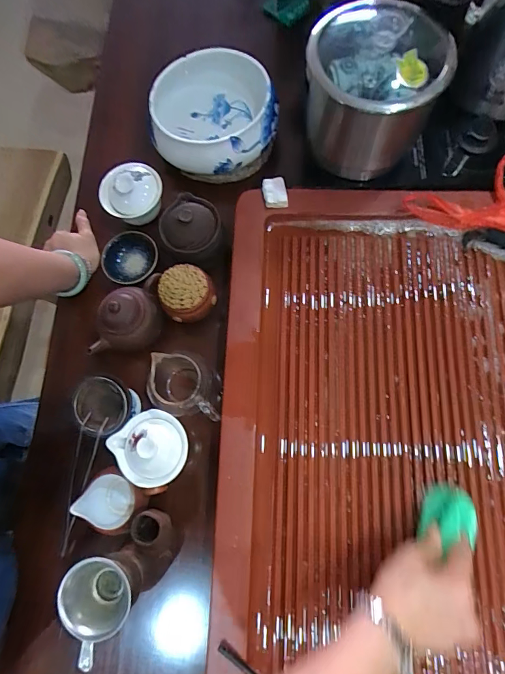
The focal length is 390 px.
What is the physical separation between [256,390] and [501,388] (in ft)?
1.020

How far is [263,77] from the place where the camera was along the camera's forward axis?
586 millimetres

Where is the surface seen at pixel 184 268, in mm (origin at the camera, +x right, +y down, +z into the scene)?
(-90, -91, 514)

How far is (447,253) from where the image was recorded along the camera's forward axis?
1.787 ft

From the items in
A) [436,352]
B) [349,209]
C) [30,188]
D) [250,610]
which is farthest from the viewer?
[30,188]

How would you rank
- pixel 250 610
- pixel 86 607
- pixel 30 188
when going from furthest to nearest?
pixel 30 188 > pixel 250 610 > pixel 86 607

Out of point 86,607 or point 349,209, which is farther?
point 349,209

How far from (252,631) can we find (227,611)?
0.111 ft

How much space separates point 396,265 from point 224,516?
0.406m

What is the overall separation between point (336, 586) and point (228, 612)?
0.126 m

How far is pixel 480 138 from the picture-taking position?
0.575 metres

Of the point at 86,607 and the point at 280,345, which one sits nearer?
the point at 86,607

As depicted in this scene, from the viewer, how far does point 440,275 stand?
0.538 meters

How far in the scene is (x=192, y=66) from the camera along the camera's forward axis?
0.597 metres

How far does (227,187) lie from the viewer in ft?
2.100

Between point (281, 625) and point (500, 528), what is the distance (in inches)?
10.83

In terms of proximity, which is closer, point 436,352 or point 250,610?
point 250,610

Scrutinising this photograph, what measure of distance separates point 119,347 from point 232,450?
0.208 m

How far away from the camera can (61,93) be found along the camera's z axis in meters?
1.703

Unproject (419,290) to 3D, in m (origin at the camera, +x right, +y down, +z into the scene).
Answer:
(0.229, -0.064, 0.530)

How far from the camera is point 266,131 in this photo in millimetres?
593

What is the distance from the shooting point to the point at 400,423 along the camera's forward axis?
49.3 centimetres

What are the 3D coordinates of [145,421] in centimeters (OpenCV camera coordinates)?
(-13.3, 10.6, 48.4)
